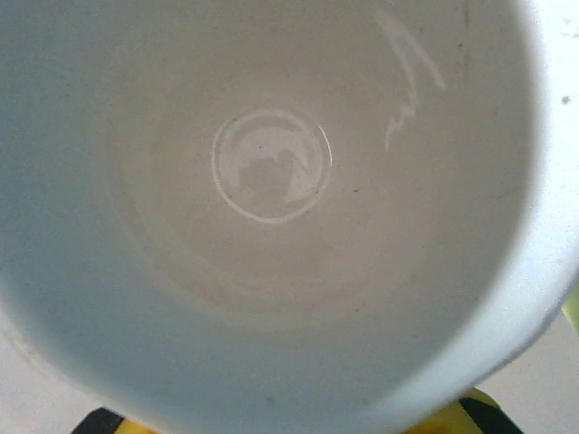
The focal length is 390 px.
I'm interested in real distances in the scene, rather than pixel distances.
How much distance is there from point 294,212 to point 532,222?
0.091 m

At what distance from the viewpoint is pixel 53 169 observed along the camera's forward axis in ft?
0.215

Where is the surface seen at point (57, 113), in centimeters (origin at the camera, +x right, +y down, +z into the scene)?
(-4.2, -1.9, 6.9)

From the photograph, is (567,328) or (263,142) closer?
(263,142)

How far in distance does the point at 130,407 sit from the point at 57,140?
48mm

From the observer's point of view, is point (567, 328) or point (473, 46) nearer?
point (473, 46)

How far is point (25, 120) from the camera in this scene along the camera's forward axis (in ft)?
0.198

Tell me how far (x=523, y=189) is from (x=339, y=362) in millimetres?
36

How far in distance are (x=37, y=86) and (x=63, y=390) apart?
12.6cm

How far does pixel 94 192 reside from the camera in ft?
0.249

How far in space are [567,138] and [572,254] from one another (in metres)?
0.015

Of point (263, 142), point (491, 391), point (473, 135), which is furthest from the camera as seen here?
point (491, 391)

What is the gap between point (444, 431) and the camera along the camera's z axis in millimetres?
54

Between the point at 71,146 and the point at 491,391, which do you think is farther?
the point at 491,391

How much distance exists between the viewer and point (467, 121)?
7.0 centimetres

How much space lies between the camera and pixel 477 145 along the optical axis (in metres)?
0.067

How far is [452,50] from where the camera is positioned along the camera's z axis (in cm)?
6.9

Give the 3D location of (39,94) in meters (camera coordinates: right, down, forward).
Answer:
(-0.042, -0.020, 0.064)

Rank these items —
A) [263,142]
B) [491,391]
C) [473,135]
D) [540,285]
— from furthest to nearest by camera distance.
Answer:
[491,391]
[263,142]
[473,135]
[540,285]

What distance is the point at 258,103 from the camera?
0.434ft

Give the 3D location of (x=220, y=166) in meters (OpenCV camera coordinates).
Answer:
(-0.024, -0.018, 0.136)

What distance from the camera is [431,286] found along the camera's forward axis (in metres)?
0.064
